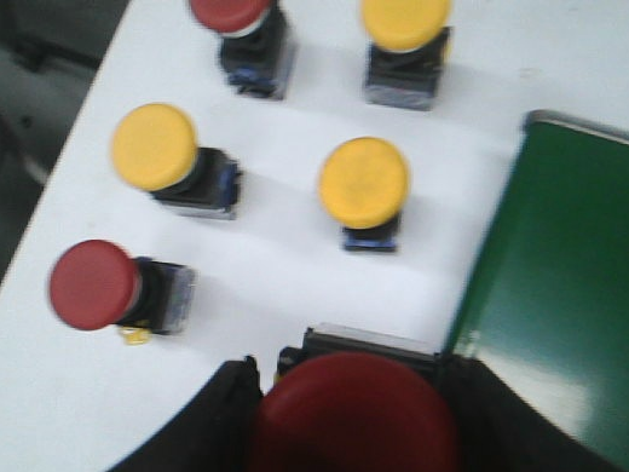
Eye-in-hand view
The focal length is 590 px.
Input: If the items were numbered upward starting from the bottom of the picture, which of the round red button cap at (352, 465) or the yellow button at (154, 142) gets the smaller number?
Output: The round red button cap.
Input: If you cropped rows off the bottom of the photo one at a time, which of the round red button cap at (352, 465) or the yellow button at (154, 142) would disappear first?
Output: The round red button cap.
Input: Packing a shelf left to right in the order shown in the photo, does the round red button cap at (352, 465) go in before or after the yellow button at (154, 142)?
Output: After.
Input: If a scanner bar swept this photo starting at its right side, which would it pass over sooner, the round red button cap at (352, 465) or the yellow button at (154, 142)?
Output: The round red button cap.
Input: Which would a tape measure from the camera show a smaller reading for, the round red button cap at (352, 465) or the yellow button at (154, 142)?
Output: The round red button cap.
